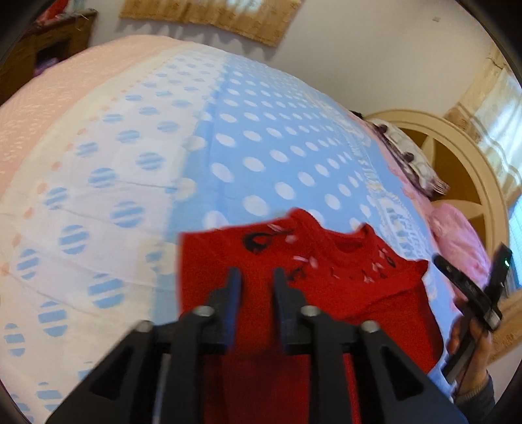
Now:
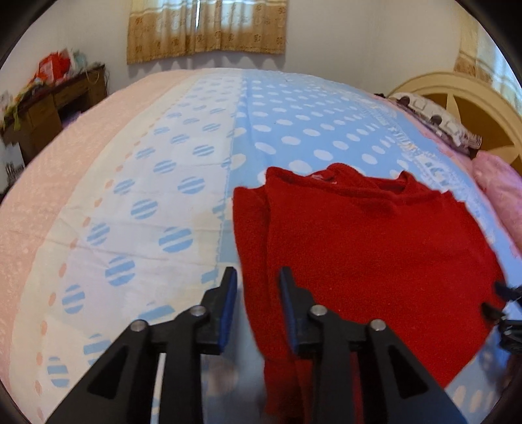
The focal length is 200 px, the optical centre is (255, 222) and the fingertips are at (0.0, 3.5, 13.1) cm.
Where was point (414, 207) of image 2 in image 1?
[367, 271]
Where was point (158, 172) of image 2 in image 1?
[93, 184]
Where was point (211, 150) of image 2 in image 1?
[159, 163]
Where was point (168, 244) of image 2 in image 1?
[97, 296]
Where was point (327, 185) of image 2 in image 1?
[283, 240]
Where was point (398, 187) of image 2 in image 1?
[356, 244]
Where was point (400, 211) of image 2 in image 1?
[353, 277]
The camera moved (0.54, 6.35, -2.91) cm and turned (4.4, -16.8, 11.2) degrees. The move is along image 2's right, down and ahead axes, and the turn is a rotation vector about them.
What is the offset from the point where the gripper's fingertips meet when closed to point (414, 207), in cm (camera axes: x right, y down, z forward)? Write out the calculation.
In image 1: (367, 271)
Lens distortion: too large to triangulate
Estimated depth ~ 20.4 cm
Right of the camera ~ 21.0 cm
Down from the camera ~ -2.0 cm
Offset = (right, down, depth) - fingertips = (21.0, -2.0, 20.4) - (0.0, 3.5, 13.1) = (21.0, -5.5, 7.3) cm
Would closing now pinch that exact spot? no
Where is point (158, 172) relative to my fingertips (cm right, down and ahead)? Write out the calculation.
In image 1: (93, 184)
Lens distortion: too large to triangulate
Estimated depth ~ 21.6 cm
Right of the camera ~ -11.8 cm
Down from the camera ~ -6.1 cm
Offset = (right, down, depth) - fingertips = (-11.8, -6.1, 21.6) - (0.0, 3.5, 13.1) = (-11.8, -9.6, 8.5) cm
Would closing now pinch that exact spot? no
